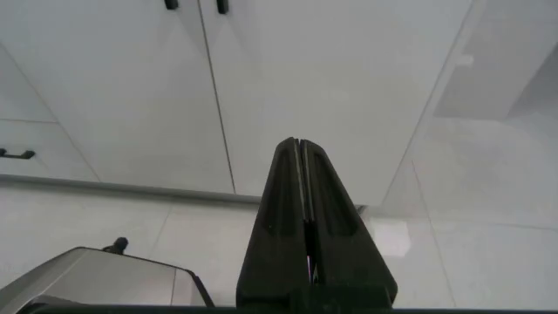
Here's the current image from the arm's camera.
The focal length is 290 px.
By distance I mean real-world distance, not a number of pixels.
Please determine how far apart the spot at pixel (x=105, y=235) and the spot at pixel (x=28, y=109) are. Roughly is fine.
15 in
So how far away from us is the spot at pixel (x=105, y=235) in this picture? Roughly is fine.
32 in
Checking: how far is the spot at pixel (x=214, y=215) from my camera right now? Roughly is fine.
33 in
10 in — is the spot at pixel (x=234, y=147) closer than that to the camera? Yes or no?
No
Estimate the true distance between the spot at pixel (x=554, y=98) and the spot at pixel (x=234, y=147). Roughly is fine.
55 in
Quick check: how far is the spot at pixel (x=499, y=183) from the spot at pixel (x=214, y=215)? Roughly is fine.
37 in
